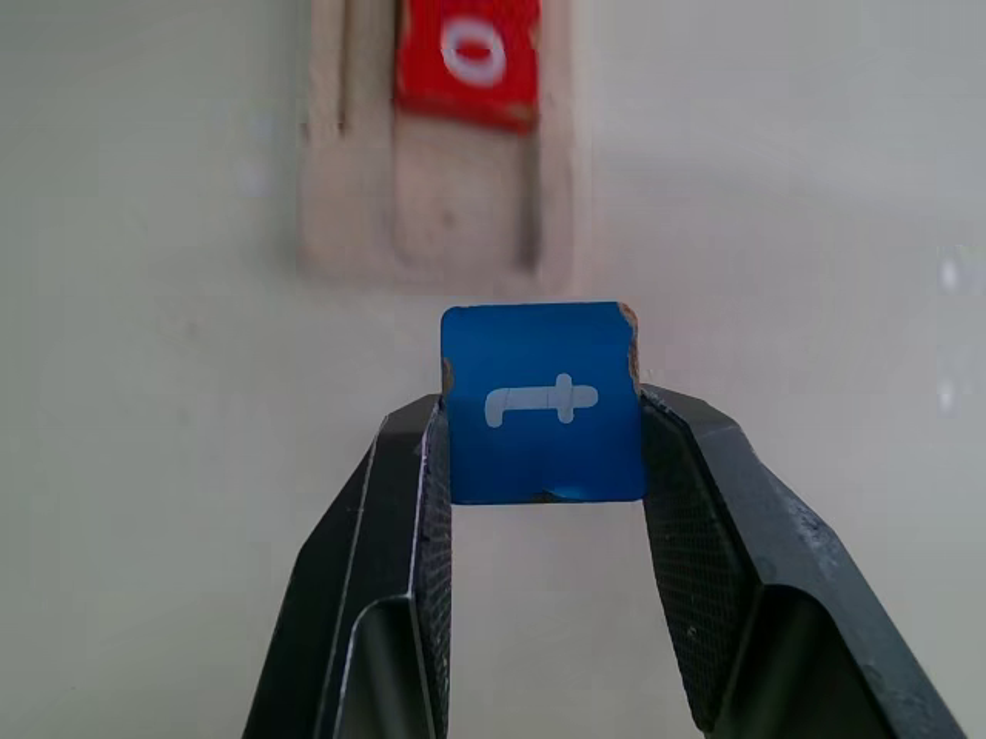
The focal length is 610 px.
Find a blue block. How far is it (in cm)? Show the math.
Pixel: (543, 404)
Opposite edges: (448, 407), (638, 400)
Apparent size = √((638 - 448)² + (407 - 400)²) = 190 px
Actual size ≈ 2.9 cm
Depth = focal length · actual size / apparent size = 610 · 2.9 / 190 = 9.3 cm
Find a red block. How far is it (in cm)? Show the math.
Pixel: (467, 54)
Opposite edges: (398, 63), (537, 66)
Apparent size = √((537 - 398)² + (66 - 63)²) = 139 px
Actual size ≈ 3.1 cm
Depth = focal length · actual size / apparent size = 610 · 3.1 / 139 = 13.6 cm
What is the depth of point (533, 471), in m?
0.091
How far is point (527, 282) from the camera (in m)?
0.135
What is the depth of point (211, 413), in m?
0.121
